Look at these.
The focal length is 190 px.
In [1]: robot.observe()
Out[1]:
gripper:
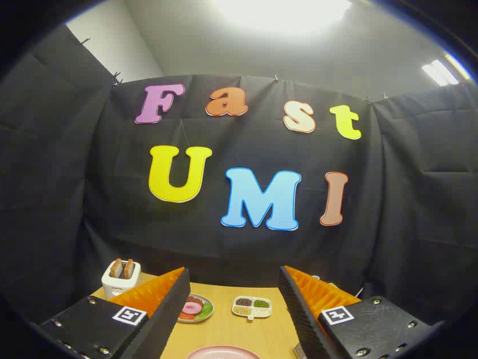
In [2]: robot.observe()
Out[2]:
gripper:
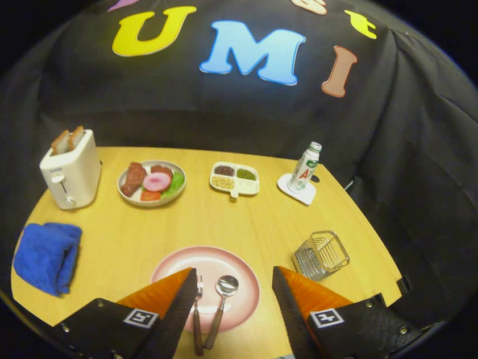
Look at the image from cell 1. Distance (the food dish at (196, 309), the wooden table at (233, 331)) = 17 cm.
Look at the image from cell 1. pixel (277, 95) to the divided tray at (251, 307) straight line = 119 cm.
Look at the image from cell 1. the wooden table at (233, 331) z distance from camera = 41 cm.
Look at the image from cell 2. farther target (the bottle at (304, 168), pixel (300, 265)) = The bottle at (304, 168).
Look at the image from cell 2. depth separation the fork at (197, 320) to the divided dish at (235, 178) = 41 cm.
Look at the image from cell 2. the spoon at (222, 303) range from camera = 26 cm.
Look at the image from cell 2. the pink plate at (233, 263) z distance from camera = 34 cm.
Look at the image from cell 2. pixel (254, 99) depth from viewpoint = 67 cm.
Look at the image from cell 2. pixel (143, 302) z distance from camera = 7 cm.
